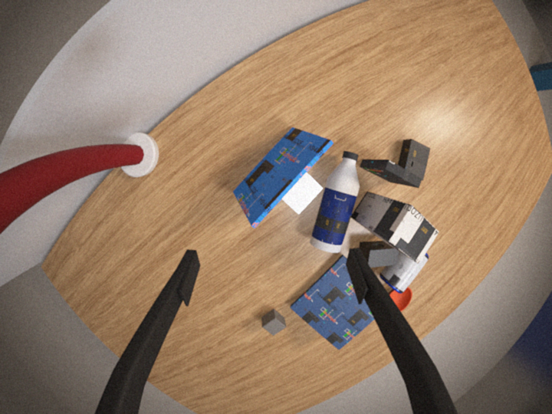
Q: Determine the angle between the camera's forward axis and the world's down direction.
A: roughly 12°
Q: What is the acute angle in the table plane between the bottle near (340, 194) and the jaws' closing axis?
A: roughly 76°
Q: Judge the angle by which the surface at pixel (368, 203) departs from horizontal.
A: roughly 90°
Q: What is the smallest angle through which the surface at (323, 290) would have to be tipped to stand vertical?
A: roughly 70°
